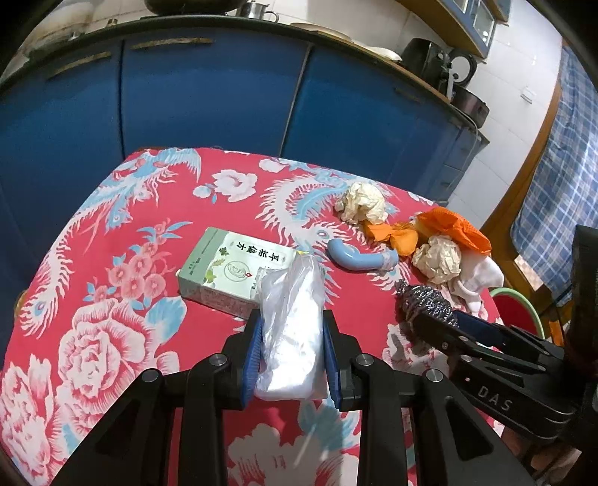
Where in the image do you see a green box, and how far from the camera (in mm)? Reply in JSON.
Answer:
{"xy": [232, 272], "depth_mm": 154}

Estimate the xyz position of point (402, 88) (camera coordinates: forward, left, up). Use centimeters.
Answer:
(50.0, -32.7, 50.1)

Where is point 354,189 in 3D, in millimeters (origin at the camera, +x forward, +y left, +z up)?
(250, -70, 76)

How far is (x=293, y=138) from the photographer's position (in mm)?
531

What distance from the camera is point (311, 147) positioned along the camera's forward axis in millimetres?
572

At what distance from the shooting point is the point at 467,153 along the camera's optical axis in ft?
3.009

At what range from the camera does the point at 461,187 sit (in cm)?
113.9

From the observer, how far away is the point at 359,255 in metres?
0.209

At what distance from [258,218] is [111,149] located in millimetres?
391

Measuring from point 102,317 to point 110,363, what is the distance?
39 mm

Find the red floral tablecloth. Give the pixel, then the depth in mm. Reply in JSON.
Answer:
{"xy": [111, 299], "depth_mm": 139}

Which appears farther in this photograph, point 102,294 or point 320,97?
point 320,97

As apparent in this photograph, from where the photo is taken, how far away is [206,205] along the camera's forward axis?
0.771 ft

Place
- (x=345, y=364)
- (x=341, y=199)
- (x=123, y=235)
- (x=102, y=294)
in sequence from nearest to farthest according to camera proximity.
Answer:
(x=345, y=364) < (x=102, y=294) < (x=123, y=235) < (x=341, y=199)

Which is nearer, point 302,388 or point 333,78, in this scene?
point 302,388

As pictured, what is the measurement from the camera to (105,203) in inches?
7.96

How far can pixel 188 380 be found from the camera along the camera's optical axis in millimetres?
63

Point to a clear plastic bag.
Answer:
[292,321]

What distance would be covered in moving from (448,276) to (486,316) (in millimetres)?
100

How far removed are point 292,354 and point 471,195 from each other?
1.551m
